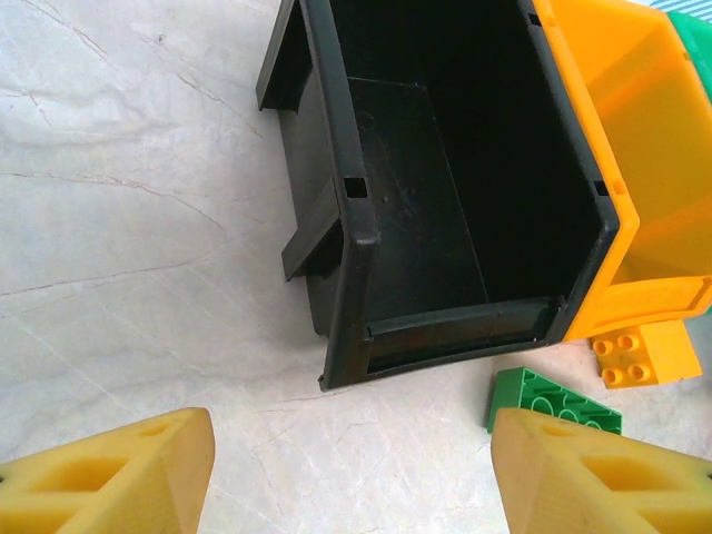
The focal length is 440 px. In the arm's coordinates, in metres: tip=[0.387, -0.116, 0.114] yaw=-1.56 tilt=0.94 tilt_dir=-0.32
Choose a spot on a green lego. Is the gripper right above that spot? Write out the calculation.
Green lego: pixel (520, 388)
Going straight down, the gripper lands at: (257, 446)
Offset right in the image ≈ 0.113 m
Offset up in the image ≈ 0.024 m
Image right, in the arm's axes = (cos(yaw), sin(yaw)) = (cos(-1.56), sin(-1.56)) = (0.011, -1.000)
Image up, in the arm's axes = (-sin(yaw), cos(yaw)) = (1.000, 0.011)
Move = offset right × image right + offset up × image up = 0.113 × (0.011, -1.000) + 0.024 × (1.000, 0.011) = (0.025, -0.113) m
Target = tip + move = (0.387, -0.116) + (0.025, -0.113) = (0.412, -0.229) m
Length of the move = √(0.025² + (-0.113)²) = 0.116 m
Lined up (within 0.02 m)? 0.116 ≥ 0.02, so no
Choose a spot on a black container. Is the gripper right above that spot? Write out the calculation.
Black container: pixel (458, 221)
Going straight down, the gripper lands at: (257, 446)
Offset right in the image ≈ 0.102 m
Offset up in the image ≈ 0.118 m
Image right, in the arm's axes = (cos(yaw), sin(yaw)) = (cos(-1.56), sin(-1.56)) = (0.011, -1.000)
Image up, in the arm's axes = (-sin(yaw), cos(yaw)) = (1.000, 0.011)
Move = offset right × image right + offset up × image up = 0.102 × (0.011, -1.000) + 0.118 × (1.000, 0.011) = (0.119, -0.101) m
Target = tip + move = (0.387, -0.116) + (0.119, -0.101) = (0.506, -0.217) m
Length of the move = √(0.119² + (-0.101)²) = 0.156 m
Lined up (within 0.02 m)? 0.156 ≥ 0.02, so no
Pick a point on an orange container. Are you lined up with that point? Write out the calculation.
Orange container: pixel (631, 80)
Going straight down, the gripper lands at: (257, 446)
Offset right in the image ≈ 0.208 m
Offset up in the image ≈ 0.214 m
Image right, in the arm's axes = (cos(yaw), sin(yaw)) = (cos(-1.56), sin(-1.56)) = (0.011, -1.000)
Image up, in the arm's axes = (-sin(yaw), cos(yaw)) = (1.000, 0.011)
Move = offset right × image right + offset up × image up = 0.208 × (0.011, -1.000) + 0.214 × (1.000, 0.011) = (0.216, -0.206) m
Target = tip + move = (0.387, -0.116) + (0.216, -0.206) = (0.603, -0.322) m
Length of the move = √(0.216² + (-0.206)²) = 0.298 m
Lined up (within 0.02 m)? 0.298 ≥ 0.02, so no
